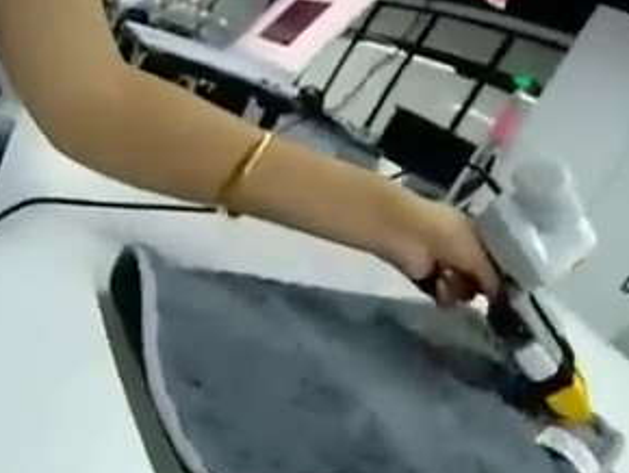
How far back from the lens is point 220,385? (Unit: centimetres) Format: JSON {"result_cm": 19.0}
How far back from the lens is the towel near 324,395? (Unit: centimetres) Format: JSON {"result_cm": 19.8}
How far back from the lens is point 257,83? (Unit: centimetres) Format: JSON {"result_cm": 66.3}
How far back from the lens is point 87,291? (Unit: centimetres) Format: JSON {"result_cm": 23.0}
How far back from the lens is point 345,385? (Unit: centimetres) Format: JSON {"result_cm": 21.0}
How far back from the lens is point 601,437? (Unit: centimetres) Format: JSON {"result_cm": 27.1}
